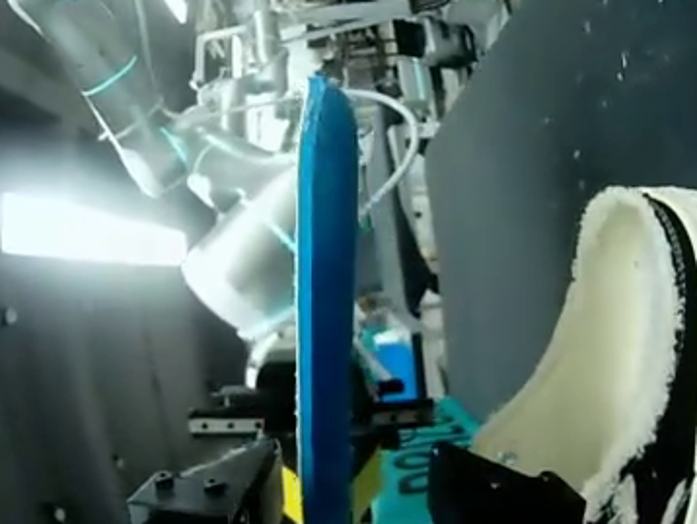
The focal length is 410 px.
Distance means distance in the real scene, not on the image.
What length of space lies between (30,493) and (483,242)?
3.264 meters

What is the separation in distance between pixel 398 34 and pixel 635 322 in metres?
2.443

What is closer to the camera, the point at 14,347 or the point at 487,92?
the point at 487,92

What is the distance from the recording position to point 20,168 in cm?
215.8

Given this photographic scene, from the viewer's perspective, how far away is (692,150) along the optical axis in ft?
0.412

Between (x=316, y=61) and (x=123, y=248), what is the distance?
2598mm

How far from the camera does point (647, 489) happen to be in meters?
0.089

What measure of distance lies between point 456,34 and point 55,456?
3937 mm

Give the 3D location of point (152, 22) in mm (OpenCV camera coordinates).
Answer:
(-2188, -2761, 3702)

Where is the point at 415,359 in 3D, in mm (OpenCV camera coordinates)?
(230, 331, 1369)

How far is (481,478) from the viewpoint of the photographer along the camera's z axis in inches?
3.19

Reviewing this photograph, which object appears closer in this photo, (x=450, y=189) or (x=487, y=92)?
(x=487, y=92)

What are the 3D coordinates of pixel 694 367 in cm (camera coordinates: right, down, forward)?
(10.9, 3.0, 9.3)

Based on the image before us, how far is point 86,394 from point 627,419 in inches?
147.02

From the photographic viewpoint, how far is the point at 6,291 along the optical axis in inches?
82.31

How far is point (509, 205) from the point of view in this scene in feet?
1.160

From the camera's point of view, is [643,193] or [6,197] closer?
[643,193]

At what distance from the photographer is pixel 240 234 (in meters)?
0.364

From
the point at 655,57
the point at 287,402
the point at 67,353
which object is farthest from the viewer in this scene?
the point at 67,353

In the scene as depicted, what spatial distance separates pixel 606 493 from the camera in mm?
91

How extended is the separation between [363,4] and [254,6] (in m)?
0.558

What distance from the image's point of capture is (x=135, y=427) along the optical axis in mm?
3484

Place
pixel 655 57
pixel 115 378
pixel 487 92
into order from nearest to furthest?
1. pixel 655 57
2. pixel 487 92
3. pixel 115 378
